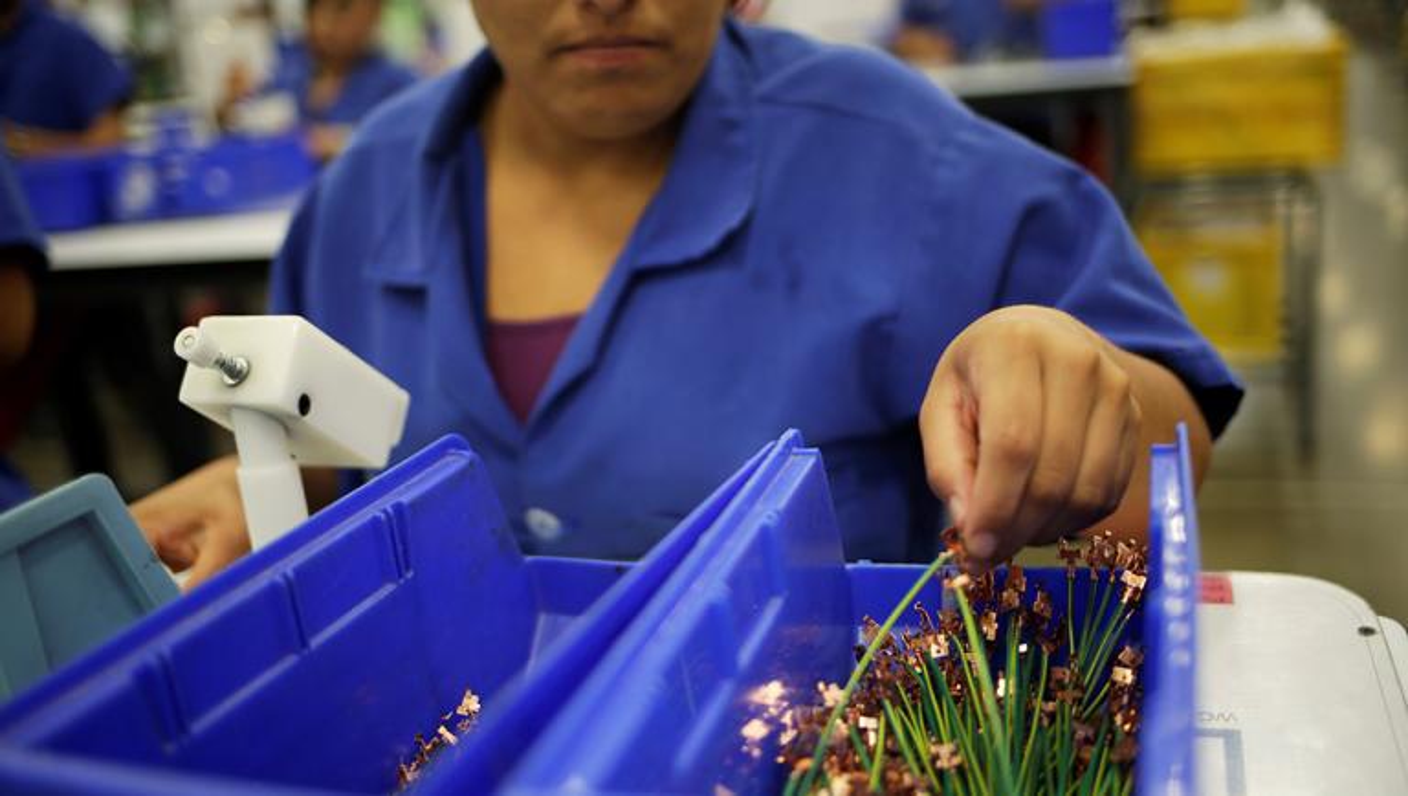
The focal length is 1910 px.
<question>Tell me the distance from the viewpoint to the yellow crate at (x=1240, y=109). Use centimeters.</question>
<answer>370.3 centimeters</answer>
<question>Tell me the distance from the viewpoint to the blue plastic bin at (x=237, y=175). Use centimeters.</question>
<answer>362.4 centimeters</answer>
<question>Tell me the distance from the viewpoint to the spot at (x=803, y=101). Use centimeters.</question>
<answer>197.6 centimeters</answer>
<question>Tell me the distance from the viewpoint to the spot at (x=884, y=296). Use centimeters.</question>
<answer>187.6 centimeters</answer>
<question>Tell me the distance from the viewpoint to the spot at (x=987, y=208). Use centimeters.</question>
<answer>189.5 centimeters</answer>
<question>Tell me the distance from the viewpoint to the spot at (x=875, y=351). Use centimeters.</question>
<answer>187.8 centimeters</answer>
